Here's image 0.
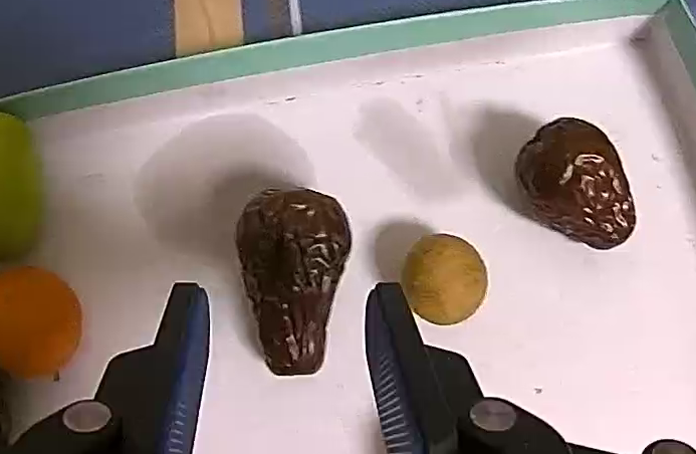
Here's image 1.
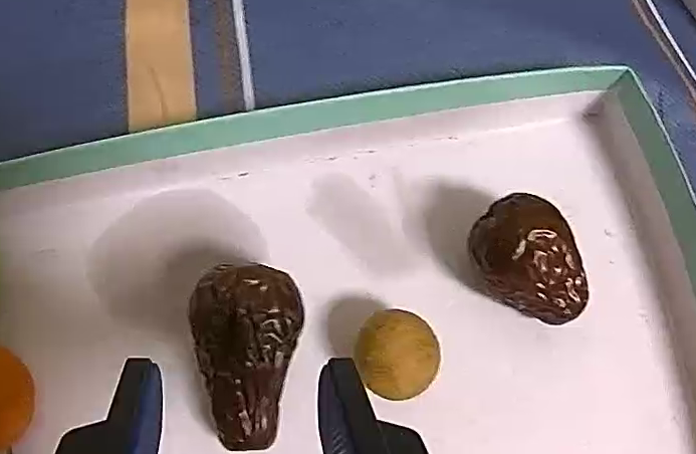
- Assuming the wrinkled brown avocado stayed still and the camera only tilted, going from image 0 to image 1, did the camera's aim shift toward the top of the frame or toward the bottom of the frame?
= toward the top of the frame
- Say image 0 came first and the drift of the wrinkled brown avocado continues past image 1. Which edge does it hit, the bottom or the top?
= the bottom
